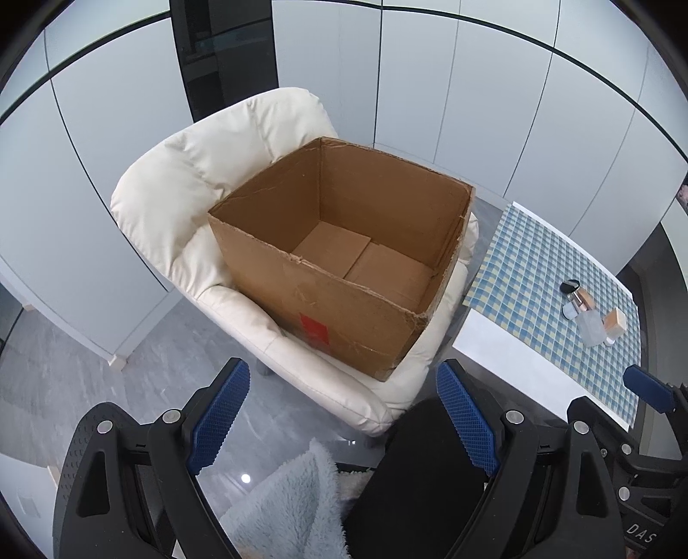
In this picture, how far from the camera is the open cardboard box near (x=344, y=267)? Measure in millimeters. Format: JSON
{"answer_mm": 523}
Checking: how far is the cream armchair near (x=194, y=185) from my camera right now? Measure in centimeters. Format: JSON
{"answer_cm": 36.7}
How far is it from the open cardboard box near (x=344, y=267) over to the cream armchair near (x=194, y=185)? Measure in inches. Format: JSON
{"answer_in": 12.8}
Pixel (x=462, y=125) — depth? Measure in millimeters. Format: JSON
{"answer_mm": 1098}
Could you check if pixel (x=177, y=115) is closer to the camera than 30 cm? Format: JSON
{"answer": false}
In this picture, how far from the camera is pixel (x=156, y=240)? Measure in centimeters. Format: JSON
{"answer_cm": 31.6}
